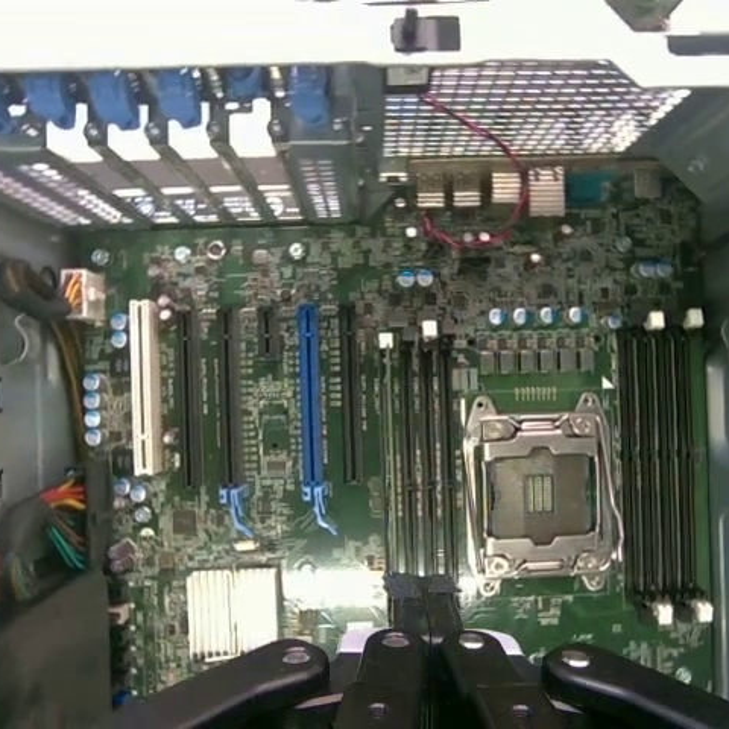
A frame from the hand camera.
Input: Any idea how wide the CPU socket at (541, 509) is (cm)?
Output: 8 cm, roughly.
